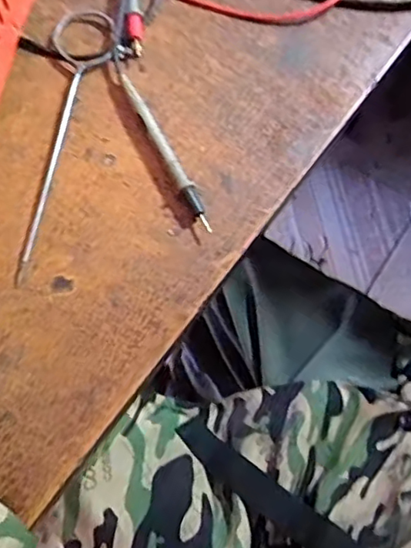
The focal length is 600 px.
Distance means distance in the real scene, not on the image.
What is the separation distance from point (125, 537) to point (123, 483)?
4.8 centimetres

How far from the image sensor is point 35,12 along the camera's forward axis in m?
0.410

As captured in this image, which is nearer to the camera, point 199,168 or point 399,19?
point 199,168

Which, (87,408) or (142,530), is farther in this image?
(142,530)

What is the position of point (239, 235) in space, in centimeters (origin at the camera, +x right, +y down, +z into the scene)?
(2.1, -2.4, 37.0)

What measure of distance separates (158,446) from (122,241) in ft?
1.092

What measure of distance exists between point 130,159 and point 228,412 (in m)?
0.360

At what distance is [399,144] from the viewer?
1.308 metres

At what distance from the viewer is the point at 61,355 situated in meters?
0.345

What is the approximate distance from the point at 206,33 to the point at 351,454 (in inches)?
15.94

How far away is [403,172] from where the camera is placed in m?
1.331

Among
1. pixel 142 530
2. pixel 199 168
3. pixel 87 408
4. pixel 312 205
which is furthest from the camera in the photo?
pixel 312 205

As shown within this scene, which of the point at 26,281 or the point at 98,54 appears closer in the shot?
the point at 26,281

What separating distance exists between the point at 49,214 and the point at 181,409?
360mm

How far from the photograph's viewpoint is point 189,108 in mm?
395

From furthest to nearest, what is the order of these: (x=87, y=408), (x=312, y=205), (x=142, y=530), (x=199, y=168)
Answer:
1. (x=312, y=205)
2. (x=142, y=530)
3. (x=199, y=168)
4. (x=87, y=408)

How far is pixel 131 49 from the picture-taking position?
39.9cm

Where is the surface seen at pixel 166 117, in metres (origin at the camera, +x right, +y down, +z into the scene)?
(-0.026, -0.104, 0.392)

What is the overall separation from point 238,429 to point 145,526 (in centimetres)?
12.9

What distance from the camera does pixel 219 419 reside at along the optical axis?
0.654 meters

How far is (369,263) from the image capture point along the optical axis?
1.231 metres

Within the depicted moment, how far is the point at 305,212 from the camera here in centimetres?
123.9

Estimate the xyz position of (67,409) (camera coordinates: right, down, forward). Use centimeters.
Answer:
(-7.8, 7.7, 33.7)
